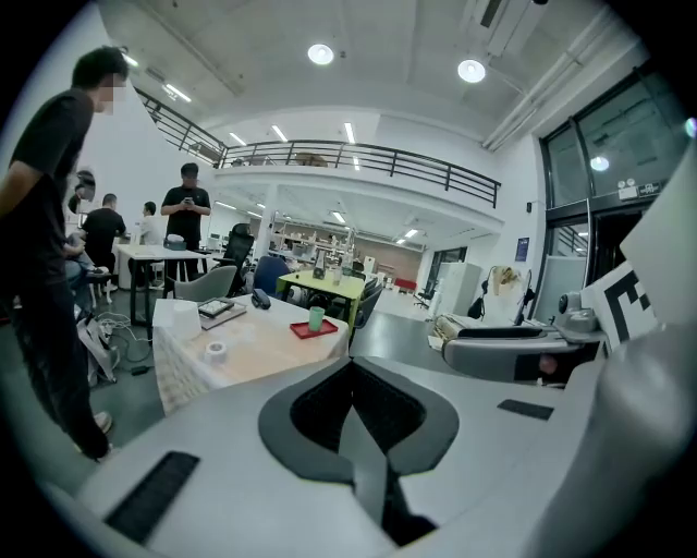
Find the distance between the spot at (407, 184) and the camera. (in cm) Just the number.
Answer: 301.4
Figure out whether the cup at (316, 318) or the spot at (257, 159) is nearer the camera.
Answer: cup at (316, 318)
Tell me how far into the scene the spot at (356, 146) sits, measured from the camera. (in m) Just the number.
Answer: 3.224
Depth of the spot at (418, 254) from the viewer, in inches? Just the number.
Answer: 211.9
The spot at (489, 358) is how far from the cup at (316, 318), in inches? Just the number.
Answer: 24.9
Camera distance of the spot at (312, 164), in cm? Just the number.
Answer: 349.1
